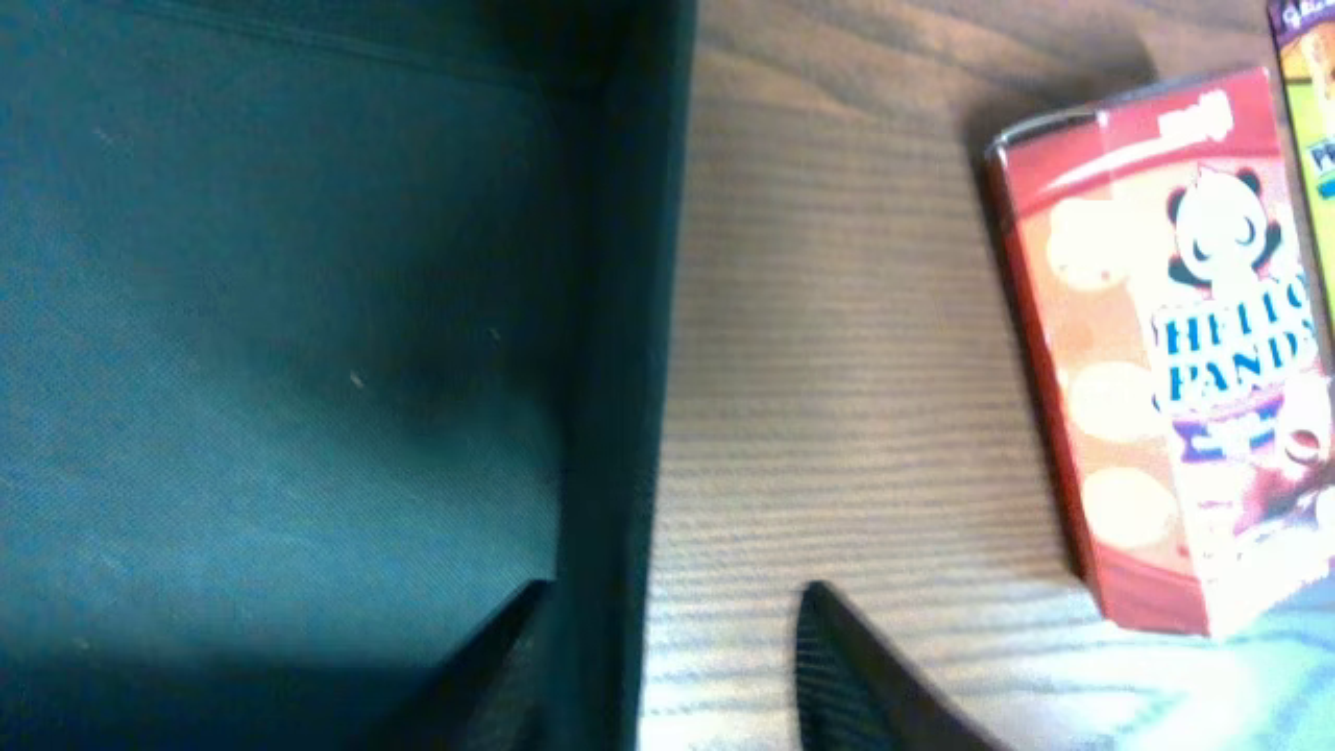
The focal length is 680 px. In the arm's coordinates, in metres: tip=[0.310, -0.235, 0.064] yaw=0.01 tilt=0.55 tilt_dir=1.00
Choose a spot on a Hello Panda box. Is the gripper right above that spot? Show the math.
Hello Panda box: at (1160, 274)
Going straight down, the gripper lands at: (576, 520)
Error right in the image ≈ 0.139 m
Error up in the image ≈ 0.061 m
Image right, in the arm's axes = (cos(yaw), sin(yaw)) = (cos(0.01), sin(0.01)) = (1.000, 0.010)
Image up, in the arm's axes = (-sin(yaw), cos(yaw)) = (-0.010, 1.000)
Move = error right × image right + error up × image up = 0.139 × (1.000, 0.010) + 0.061 × (-0.010, 1.000) = (0.138, 0.062) m
Goal = tip + move = (0.310, -0.235) + (0.138, 0.062) = (0.448, -0.173) m
Length of the move = √(0.138² + 0.062²) = 0.151 m
Lined up (within 0.02 m)? 0.151 ≥ 0.02, so no
